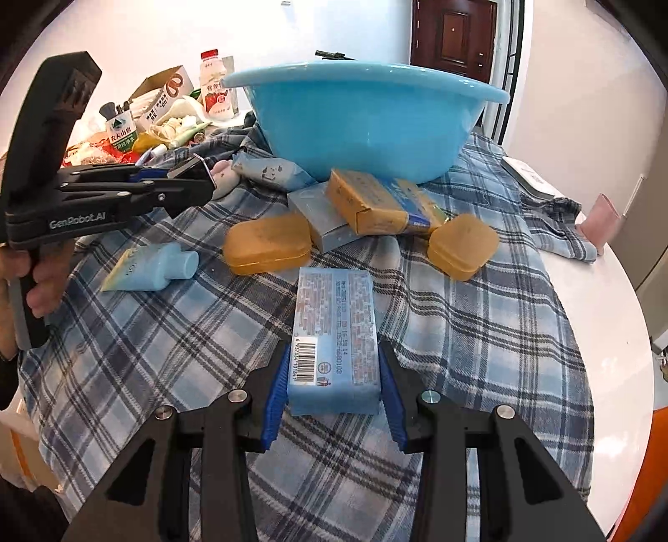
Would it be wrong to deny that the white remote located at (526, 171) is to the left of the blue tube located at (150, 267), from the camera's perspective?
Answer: No.
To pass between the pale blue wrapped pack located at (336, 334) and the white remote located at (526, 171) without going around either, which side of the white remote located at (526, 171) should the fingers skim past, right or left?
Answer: Left.
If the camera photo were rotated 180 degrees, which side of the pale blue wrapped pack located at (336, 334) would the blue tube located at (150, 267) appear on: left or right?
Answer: Right.
